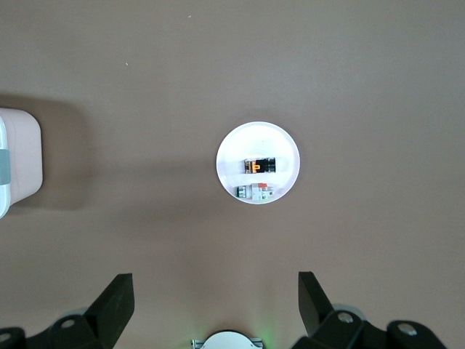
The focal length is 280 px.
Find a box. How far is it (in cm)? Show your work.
Pixel: (18, 163)
Edges: (21, 110), (21, 199)
Apparent span = 199 - 110 = 89 px
Physical span ~ 19.0 cm
Depth = focal length * physical span / apparent span = 280 * 19.0 / 89 = 59.8 cm
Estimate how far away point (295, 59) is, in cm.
59.4
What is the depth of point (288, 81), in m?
0.603
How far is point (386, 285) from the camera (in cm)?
69.3
